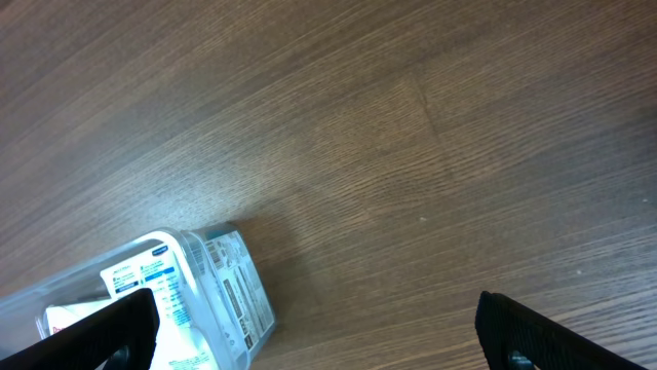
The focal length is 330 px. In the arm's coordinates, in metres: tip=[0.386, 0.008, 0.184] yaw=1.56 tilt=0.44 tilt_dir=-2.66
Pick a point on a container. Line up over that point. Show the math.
Container: pixel (192, 265)
Going straight down, the gripper lands at: (377, 216)
Gap right in the image ≈ -0.124 m
Gap up in the image ≈ -0.029 m
Image right, in the arm's axes = (cos(yaw), sin(yaw)) = (cos(1.56), sin(1.56)) = (0.011, 1.000)
Image up, in the arm's axes = (-sin(yaw), cos(yaw)) = (-1.000, 0.011)
Move = gap right × image right + gap up × image up = -0.124 × (0.011, 1.000) + (-0.029) × (-1.000, 0.011) = (0.028, -0.124) m
Target = tip + move = (0.386, 0.008) + (0.028, -0.124) = (0.414, -0.116) m
Distance to move = √(0.028² + (-0.124)²) = 0.127 m
Lined up already (within 0.02 m)? 0.127 ≥ 0.02, so no
